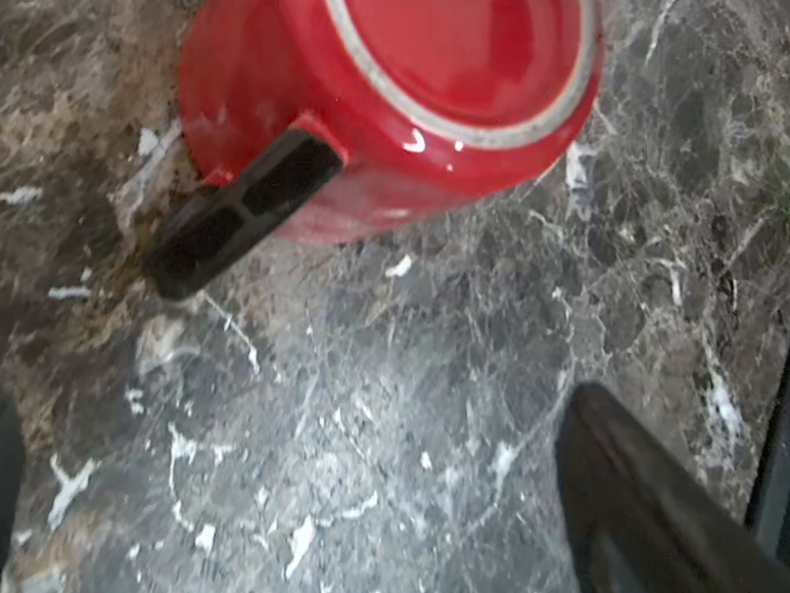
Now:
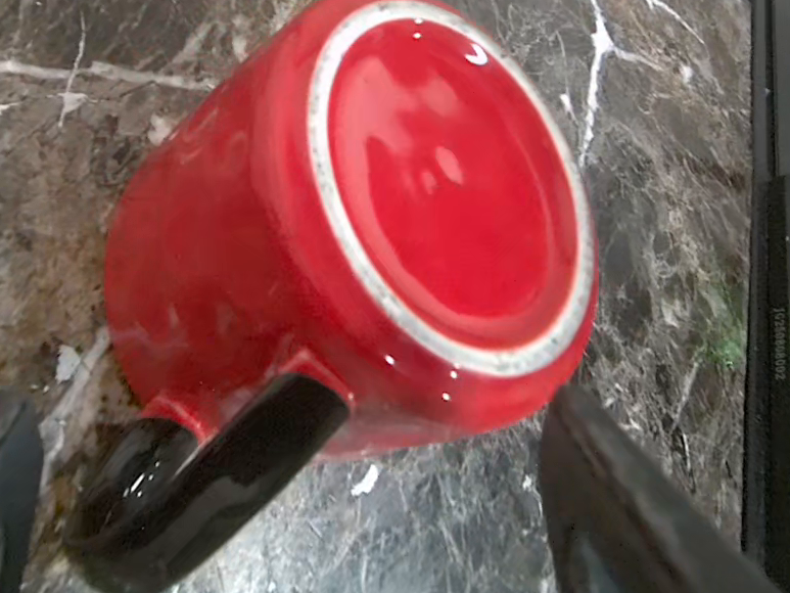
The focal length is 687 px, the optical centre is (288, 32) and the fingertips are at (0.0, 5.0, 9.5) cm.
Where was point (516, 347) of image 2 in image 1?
[493, 131]
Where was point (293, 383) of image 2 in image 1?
[301, 146]
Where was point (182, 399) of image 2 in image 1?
[231, 169]
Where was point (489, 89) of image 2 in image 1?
out of view
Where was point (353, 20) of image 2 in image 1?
out of view
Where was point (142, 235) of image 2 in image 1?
[203, 43]
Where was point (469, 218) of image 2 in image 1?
[472, 29]
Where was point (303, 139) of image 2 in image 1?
out of view
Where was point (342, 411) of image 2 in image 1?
[336, 165]
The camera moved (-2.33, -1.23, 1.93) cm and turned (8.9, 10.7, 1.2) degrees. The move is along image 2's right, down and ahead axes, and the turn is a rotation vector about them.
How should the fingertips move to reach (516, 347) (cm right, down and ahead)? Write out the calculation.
Match in image 1: (493, 131)
Lens distortion: small
Corrected for the turn = (493, 131) rotated by (-8.9, -10.7, -1.2) degrees = (367, 235)
Parallax in x = 367 − 516 = -149 px
Pixels from centre = 367 − 288 = 79 px
Depth = (focal length × move right − pixels from centre × move ahead) ÷ parallax = (687 × (-2.33) − 79 × 1.93) ÷ (-149) = (-1600.71 − 152.47) ÷ (-149) = -1753.18 ÷ (-149) = 11.8 cm
Right of the camera ≈ 3.9 cm
Down from the camera ≈ 5.0 cm
Offset = (right, down, depth) − fingertips = (3.9, 5.0, 11.8) − (0.0, 5.0, 9.5) = (3.9, 0.0, 2.3) cm
Between the fingers? no
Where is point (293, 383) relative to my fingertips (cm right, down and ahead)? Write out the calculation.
Match in image 1: (301, 146)
Lens distortion: small, but non-square pixels can throw off triangulation
Depth by eye ≈ 11.0 cm
Right of the camera ≈ 0.1 cm
Down from the camera ≈ 5.3 cm
Offset = (right, down, depth) − fingertips = (0.1, 5.3, 11.0) − (0.0, 5.0, 9.5) = (0.1, 0.3, 1.5) cm
Between the fingers? maybe
